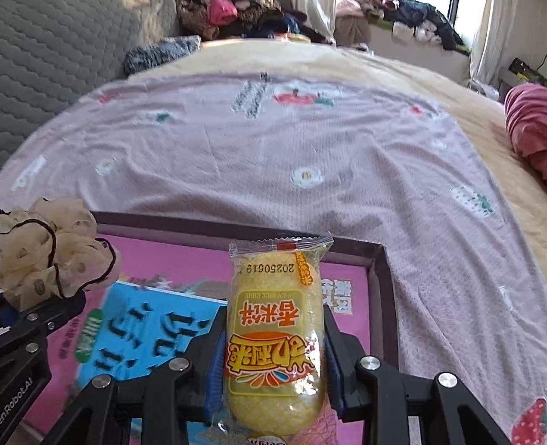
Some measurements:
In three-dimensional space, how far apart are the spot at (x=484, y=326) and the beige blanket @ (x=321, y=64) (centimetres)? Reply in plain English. Straight-line distance, the spot at (x=484, y=326) to the beige blanket @ (x=321, y=64): 86.0 centimetres.
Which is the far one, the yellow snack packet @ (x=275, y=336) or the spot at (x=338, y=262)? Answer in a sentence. In this photo, of the yellow snack packet @ (x=275, y=336) and the spot at (x=338, y=262), the more distant one is the spot at (x=338, y=262).
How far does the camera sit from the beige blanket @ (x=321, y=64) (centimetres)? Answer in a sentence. From where the picture was taken, the beige blanket @ (x=321, y=64) is about 76.4 centimetres away.
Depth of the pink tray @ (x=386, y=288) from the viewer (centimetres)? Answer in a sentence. The pink tray @ (x=386, y=288) appears at a camera distance of 18.4 centimetres.
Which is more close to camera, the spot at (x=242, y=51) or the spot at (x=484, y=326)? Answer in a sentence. Depth-wise, of the spot at (x=242, y=51) and the spot at (x=484, y=326), the nearer is the spot at (x=484, y=326).
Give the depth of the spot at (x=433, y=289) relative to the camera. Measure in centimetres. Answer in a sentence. The spot at (x=433, y=289) lies at roughly 20.3 centimetres from the camera.
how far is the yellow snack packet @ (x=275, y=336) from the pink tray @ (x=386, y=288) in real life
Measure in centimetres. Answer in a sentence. The segment joining the pink tray @ (x=386, y=288) and the yellow snack packet @ (x=275, y=336) has a length of 12.8 centimetres.
